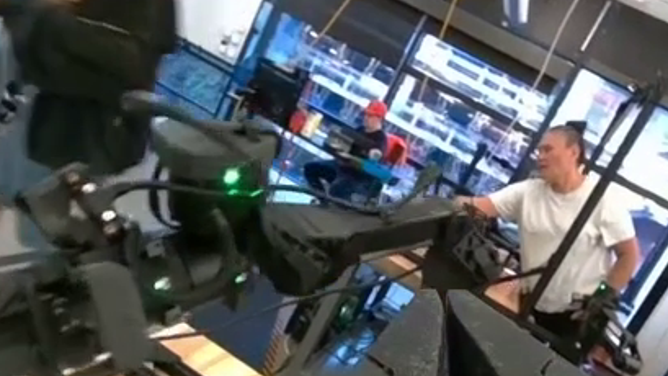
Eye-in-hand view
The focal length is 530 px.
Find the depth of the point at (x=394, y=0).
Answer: 485.2 centimetres
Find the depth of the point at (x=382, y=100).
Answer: 482.5 centimetres
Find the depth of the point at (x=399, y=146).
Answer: 474.6 centimetres
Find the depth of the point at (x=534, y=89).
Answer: 455.5 centimetres
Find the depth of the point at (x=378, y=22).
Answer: 489.0 centimetres
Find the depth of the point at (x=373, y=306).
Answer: 323.3 centimetres
